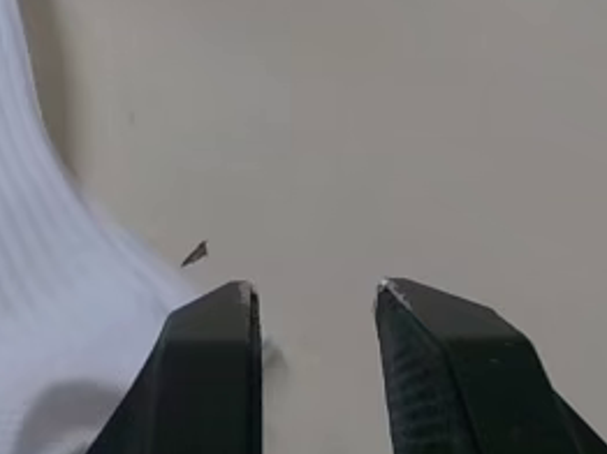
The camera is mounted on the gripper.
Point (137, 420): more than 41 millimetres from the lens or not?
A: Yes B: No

A

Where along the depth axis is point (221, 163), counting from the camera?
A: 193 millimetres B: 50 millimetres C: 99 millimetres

A

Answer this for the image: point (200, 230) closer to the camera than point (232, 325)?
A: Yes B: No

B

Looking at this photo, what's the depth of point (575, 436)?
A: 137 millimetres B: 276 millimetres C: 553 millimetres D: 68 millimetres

D

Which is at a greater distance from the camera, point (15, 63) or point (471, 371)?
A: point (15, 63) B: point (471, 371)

A

